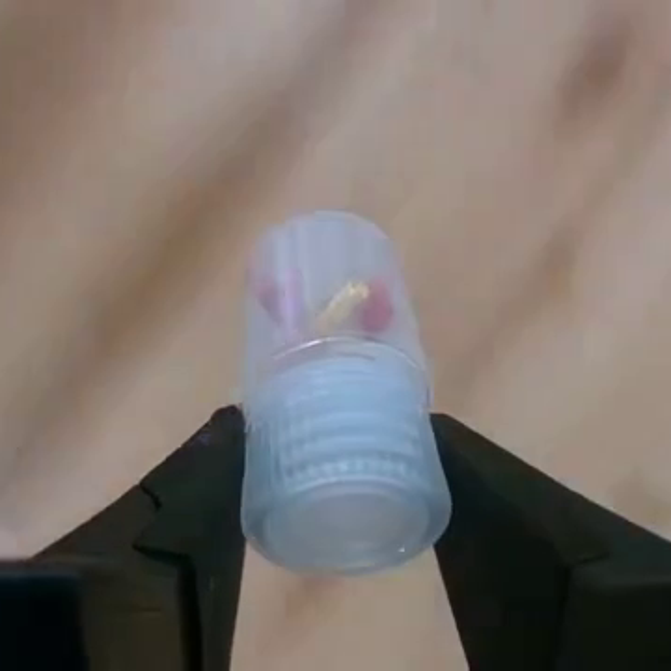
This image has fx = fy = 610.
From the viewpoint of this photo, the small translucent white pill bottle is 8.0 cm away.
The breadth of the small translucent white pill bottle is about 2.9 cm.
